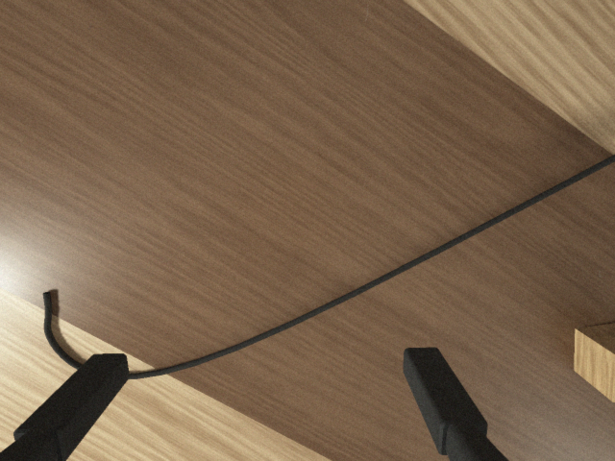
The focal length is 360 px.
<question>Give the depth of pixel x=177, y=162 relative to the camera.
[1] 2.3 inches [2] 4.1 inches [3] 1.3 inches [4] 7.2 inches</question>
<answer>[4]</answer>
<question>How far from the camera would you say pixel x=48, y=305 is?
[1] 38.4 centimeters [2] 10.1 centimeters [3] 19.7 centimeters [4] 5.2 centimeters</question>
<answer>[3]</answer>
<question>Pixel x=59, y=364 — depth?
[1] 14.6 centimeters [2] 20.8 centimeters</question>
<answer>[2]</answer>
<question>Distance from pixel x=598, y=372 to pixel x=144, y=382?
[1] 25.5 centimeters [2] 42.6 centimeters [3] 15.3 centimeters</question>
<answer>[1]</answer>
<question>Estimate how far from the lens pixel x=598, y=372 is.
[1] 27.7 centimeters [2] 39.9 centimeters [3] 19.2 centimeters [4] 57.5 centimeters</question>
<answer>[3]</answer>
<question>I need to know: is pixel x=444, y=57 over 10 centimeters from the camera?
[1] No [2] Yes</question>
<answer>[2]</answer>
